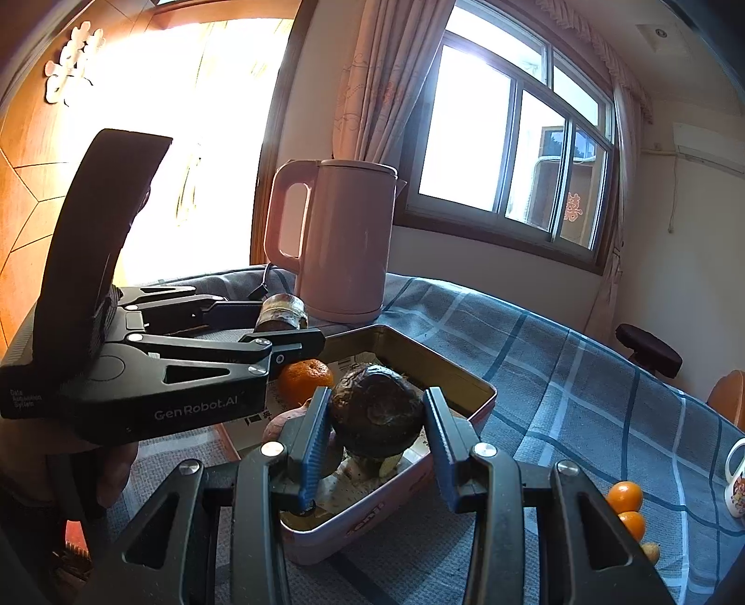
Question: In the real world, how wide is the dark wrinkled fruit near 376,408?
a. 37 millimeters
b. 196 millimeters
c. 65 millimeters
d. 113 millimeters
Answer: a

